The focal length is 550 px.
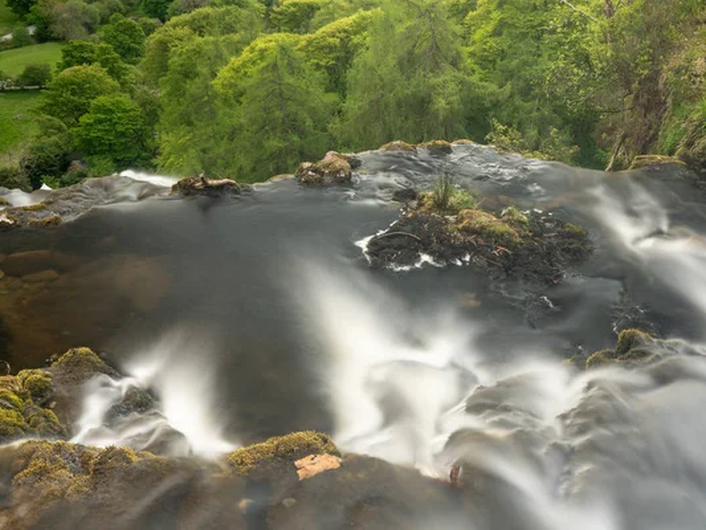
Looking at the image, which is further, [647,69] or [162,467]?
[647,69]

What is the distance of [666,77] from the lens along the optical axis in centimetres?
1645

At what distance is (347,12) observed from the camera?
36431 millimetres

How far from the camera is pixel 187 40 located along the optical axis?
38.2 meters

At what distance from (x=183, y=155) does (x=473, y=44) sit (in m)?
15.8

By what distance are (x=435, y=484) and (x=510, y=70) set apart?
2276 cm

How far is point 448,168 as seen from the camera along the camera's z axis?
636 inches

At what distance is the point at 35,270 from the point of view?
1179 cm

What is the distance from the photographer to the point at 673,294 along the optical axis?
10.6 meters

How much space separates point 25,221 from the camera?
44.6ft

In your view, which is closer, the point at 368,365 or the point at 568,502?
the point at 568,502

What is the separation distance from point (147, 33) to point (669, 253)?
64732mm

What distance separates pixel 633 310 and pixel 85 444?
30.7ft

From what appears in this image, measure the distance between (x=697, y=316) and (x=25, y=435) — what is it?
11.1 m

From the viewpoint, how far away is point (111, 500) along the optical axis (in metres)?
6.23

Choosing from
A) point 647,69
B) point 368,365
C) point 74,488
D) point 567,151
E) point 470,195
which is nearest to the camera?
point 74,488

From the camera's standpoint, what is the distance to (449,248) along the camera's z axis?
11937 mm

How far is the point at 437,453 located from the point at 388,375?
6.42 ft

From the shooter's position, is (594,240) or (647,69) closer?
(594,240)

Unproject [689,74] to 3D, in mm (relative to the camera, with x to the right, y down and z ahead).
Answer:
(10063, -5684, 16051)

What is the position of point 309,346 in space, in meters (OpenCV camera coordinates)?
(-0.77, 1.44, 9.71)

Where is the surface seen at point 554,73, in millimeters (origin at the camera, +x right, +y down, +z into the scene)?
(7303, -6939, 19599)

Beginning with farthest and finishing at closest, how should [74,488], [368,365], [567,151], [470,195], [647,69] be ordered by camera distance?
[567,151], [647,69], [470,195], [368,365], [74,488]
